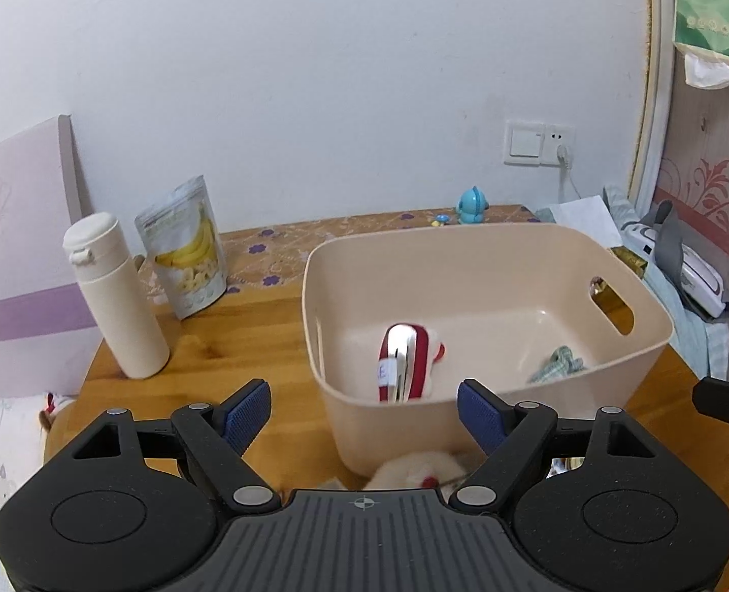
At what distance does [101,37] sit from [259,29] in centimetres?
27.4

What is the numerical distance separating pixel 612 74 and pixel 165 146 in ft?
2.926

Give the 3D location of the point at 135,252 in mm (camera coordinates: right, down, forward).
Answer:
(-440, -83, 629)

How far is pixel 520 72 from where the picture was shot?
1.849ft

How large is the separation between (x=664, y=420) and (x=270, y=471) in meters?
0.392

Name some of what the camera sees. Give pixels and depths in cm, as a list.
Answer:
- blue figurine [473, 206]: 60.3 cm
- wooden table [244, 338]: 42.0 cm
- beige plastic bin [468, 242]: 37.8 cm
- green checked cloth [559, 364]: 31.6 cm
- banana chip bag [186, 252]: 43.1 cm
- white bottle [112, 298]: 30.4 cm

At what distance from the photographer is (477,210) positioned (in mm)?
606

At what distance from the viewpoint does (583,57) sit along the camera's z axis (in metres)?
0.548

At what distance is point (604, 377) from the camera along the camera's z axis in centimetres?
21.6

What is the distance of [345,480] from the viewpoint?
10.96 inches

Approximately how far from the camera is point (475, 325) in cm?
41.8

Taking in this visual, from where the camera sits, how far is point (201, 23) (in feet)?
1.418

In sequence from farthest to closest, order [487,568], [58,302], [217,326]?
[58,302]
[217,326]
[487,568]

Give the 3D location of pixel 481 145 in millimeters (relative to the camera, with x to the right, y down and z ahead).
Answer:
(217, -278, 639)

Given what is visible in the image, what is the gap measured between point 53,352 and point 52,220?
27.5cm

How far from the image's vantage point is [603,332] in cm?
33.7

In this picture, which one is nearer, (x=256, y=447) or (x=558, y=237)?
(x=256, y=447)

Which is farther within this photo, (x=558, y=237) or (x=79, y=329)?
(x=79, y=329)
